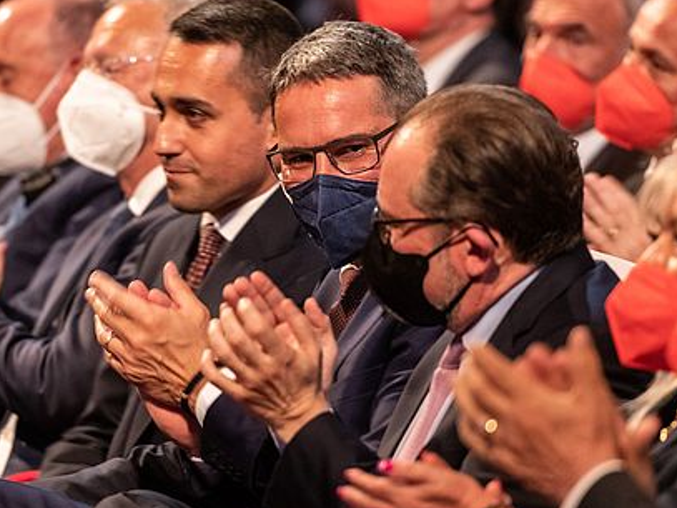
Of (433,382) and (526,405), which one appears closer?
(526,405)

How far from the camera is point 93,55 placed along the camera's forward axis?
30.3 ft

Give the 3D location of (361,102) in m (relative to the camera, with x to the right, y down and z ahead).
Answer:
(0.04, -0.25, 7.03)

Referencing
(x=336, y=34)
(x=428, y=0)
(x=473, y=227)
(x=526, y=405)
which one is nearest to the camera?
(x=526, y=405)

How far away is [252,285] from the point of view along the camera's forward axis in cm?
603

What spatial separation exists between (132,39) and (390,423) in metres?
3.08

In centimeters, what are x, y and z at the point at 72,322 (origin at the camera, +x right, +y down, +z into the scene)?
(-52, 13, 819)

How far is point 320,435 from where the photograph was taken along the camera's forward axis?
555 centimetres

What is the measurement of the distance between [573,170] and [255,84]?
195 centimetres

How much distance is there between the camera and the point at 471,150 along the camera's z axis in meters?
5.84

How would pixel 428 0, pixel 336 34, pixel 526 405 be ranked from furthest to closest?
1. pixel 428 0
2. pixel 336 34
3. pixel 526 405

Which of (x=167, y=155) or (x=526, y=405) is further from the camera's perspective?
(x=167, y=155)

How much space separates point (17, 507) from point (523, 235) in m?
0.97

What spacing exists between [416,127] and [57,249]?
3.40 metres

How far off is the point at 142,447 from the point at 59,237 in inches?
92.5

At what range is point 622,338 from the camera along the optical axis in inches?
211

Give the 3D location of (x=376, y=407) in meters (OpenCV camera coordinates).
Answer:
(0.06, 0.24, 6.56)

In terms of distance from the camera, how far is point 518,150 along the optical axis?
5.81 metres

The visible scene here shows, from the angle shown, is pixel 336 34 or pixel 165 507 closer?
pixel 165 507

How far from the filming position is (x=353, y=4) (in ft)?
48.0

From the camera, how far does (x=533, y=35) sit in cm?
1015

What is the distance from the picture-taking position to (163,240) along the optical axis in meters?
8.05

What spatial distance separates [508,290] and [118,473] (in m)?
1.33
